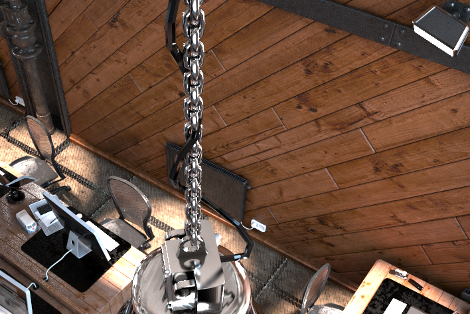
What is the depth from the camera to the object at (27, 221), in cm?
574.8
